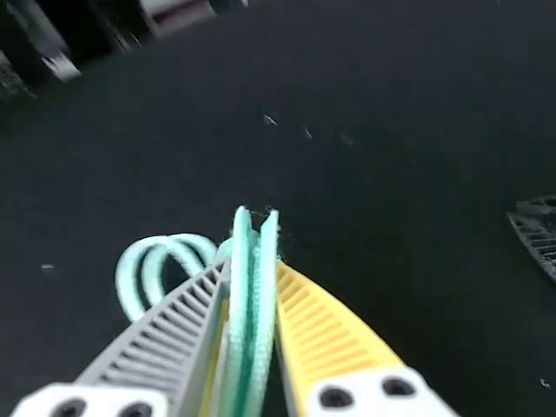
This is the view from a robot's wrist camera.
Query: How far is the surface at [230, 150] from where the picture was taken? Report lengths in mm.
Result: 305
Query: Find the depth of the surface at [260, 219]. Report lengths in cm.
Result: 26.8
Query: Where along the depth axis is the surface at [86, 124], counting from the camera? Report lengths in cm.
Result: 33.7
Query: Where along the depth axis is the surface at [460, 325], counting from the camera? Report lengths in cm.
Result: 22.2
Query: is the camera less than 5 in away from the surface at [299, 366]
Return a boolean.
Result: true
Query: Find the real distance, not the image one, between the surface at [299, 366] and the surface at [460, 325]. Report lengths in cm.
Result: 17.3
